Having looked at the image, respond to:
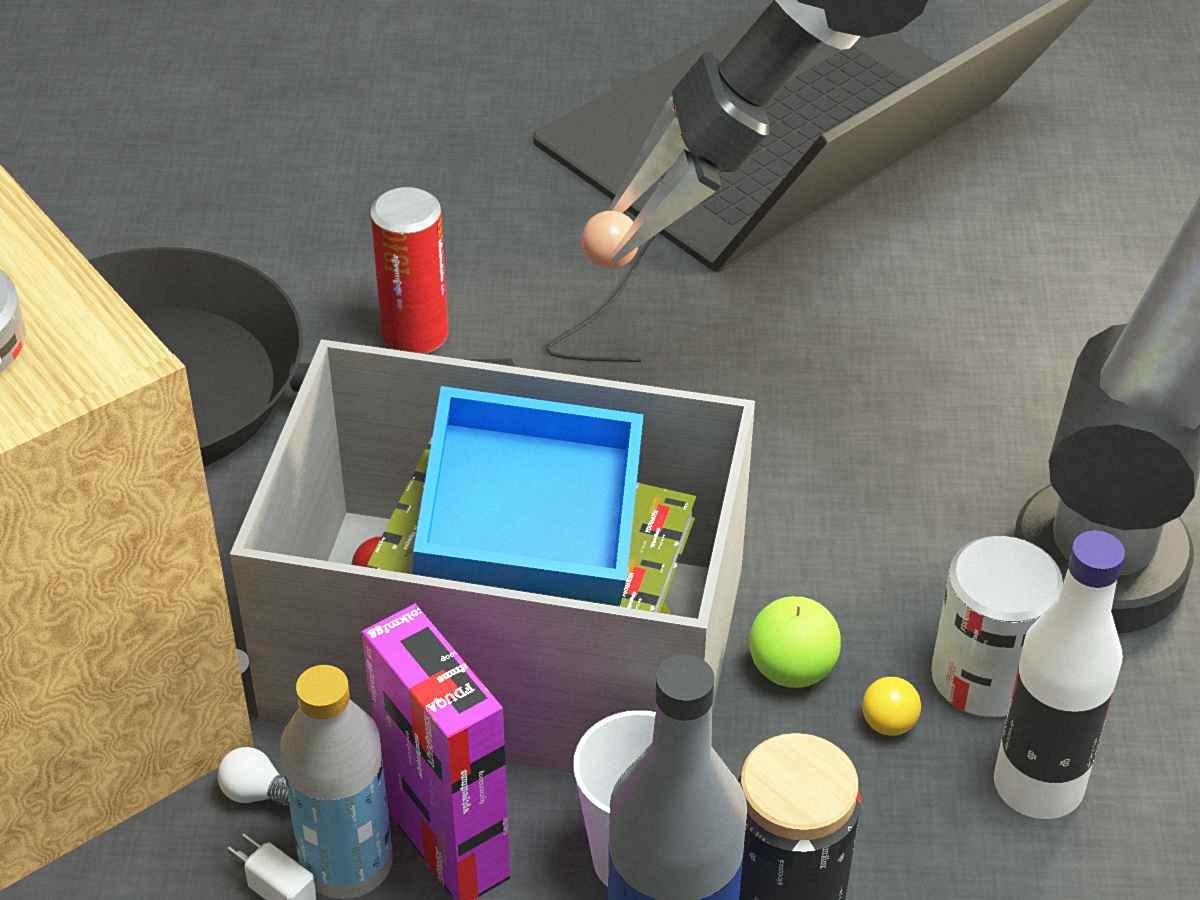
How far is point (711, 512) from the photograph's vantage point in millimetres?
1517

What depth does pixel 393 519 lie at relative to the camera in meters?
1.433

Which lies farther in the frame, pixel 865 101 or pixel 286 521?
pixel 865 101

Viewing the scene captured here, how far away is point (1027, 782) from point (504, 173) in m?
0.757

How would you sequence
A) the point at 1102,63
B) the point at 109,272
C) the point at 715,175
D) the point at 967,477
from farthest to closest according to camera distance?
the point at 1102,63, the point at 109,272, the point at 967,477, the point at 715,175

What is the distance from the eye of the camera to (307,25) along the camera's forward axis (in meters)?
2.033

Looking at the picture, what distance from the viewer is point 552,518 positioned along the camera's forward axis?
4.625ft

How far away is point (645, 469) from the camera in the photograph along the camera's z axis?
149.9cm

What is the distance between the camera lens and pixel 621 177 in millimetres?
1857

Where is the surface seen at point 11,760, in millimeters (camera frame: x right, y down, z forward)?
(-355, 187, 1303)

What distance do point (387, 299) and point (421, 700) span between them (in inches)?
19.81

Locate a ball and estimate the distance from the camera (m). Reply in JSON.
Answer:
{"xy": [606, 238], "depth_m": 1.481}

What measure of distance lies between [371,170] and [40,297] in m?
0.673

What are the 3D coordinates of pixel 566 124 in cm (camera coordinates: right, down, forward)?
(-3.0, -28.7, 190.9)

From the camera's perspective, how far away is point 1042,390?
1.694 metres

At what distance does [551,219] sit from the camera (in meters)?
1.836

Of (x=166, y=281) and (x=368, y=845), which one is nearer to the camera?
(x=368, y=845)

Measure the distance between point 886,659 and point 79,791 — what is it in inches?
21.69

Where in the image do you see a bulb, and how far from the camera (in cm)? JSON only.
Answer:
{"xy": [251, 777], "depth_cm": 139.5}
